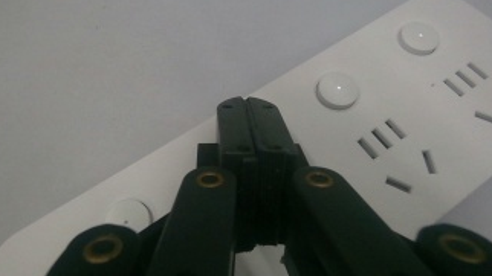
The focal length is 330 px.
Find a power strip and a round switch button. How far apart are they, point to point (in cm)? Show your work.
Power strip: pixel (405, 105), depth ~ 11.5 cm
Round switch button: pixel (338, 92), depth ~ 11.7 cm
Difference in the image plane ~ 2.3 cm
Depth difference = 11.7 - 11.5 = 0.2 cm
Total distance = sqrt(difference in the image plane**2 + depth difference**2) = sqrt(2.3**2 + 0.2**2) = 2.3 cm
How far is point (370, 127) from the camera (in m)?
0.111
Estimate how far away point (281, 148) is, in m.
0.075
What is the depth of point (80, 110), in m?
0.154
